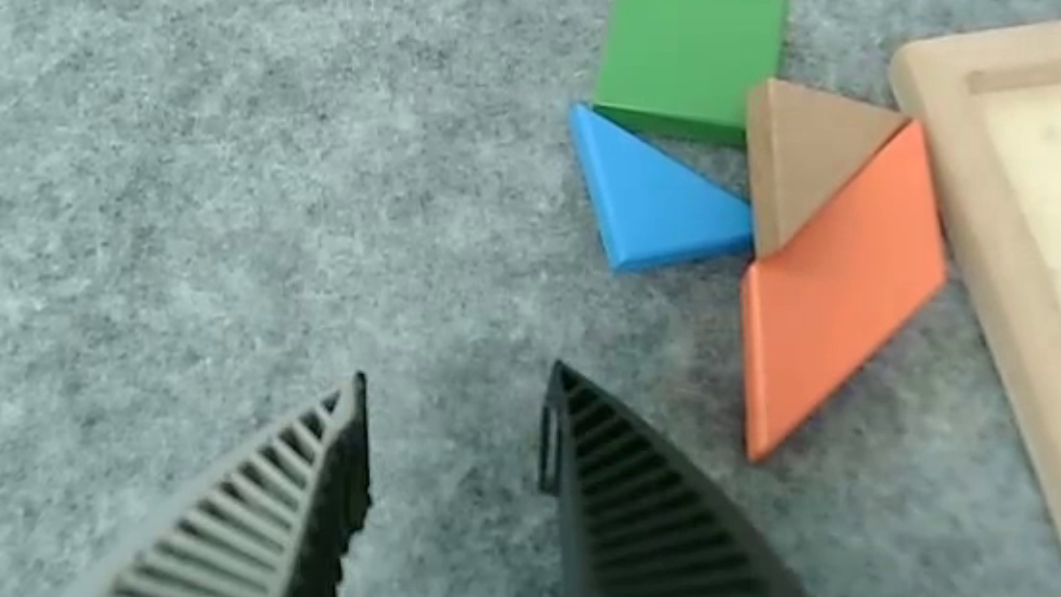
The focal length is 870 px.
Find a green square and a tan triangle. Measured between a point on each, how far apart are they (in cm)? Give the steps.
Green square: pixel (690, 39), depth ≈ 16.9 cm
Tan triangle: pixel (811, 135), depth ≈ 15.2 cm
Offset in the image plane ≈ 2.6 cm
Depth offset = 16.9 - 15.2 = 1.7 cm
Distance = √(offset in the image plane² + depth offset²) = √(2.6² + 1.7²) = 3.1 cm
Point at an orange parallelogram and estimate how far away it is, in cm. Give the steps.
Pixel: (823, 299)
Edge pixels: (788, 242), (884, 342)
Span in pixels = √((884 - 788)² + (342 - 242)²) = 139 px
Real span ≈ 2.2 cm
Distance from the camera = focal length × real span / span in pixels = 870 × 2.2 / 139 = 13.8 cm
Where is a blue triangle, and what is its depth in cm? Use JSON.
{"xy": [661, 212], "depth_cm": 15.3}
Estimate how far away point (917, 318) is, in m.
0.154
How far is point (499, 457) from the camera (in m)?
0.147
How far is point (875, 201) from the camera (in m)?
0.149
